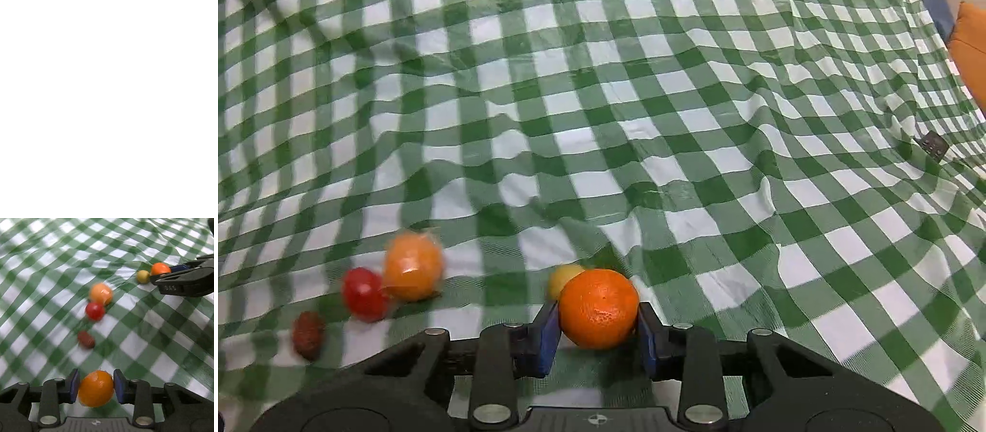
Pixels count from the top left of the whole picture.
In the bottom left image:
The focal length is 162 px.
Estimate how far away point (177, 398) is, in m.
0.073
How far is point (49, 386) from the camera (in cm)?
8.9
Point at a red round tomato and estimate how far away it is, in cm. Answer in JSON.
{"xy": [95, 311], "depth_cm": 25.3}
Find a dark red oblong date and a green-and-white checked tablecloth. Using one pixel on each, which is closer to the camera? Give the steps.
Dark red oblong date: at (86, 340), depth ≈ 23.9 cm
Green-and-white checked tablecloth: at (15, 253), depth ≈ 33.1 cm
Compare the depths: 23.9 < 33.1
Answer: dark red oblong date
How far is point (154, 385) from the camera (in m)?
0.191
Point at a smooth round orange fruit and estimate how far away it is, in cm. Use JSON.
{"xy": [96, 392], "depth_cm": 13.0}
